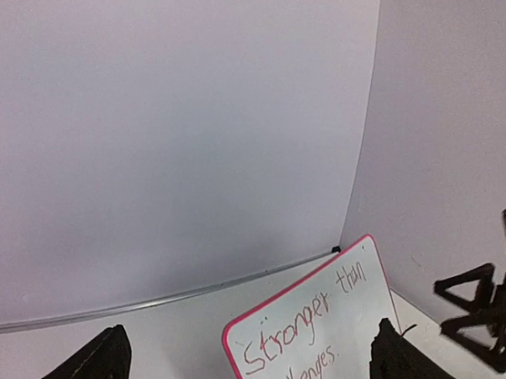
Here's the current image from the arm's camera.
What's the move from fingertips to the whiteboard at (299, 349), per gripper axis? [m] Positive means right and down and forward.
[0.070, 0.311, 0.213]

